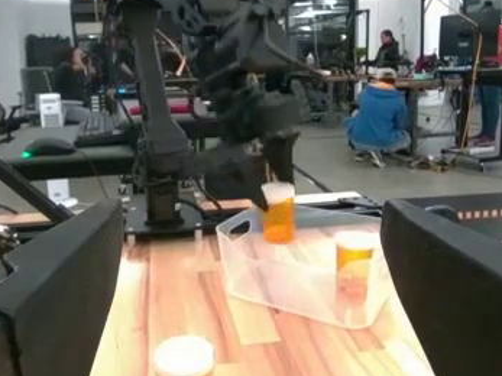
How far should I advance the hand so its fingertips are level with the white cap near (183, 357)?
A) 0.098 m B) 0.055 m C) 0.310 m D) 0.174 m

D

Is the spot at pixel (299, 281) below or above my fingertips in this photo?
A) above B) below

B

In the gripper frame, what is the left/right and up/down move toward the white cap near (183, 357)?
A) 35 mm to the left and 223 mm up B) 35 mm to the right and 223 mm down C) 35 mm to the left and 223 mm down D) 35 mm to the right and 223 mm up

C

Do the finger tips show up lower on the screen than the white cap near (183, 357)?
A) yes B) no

B

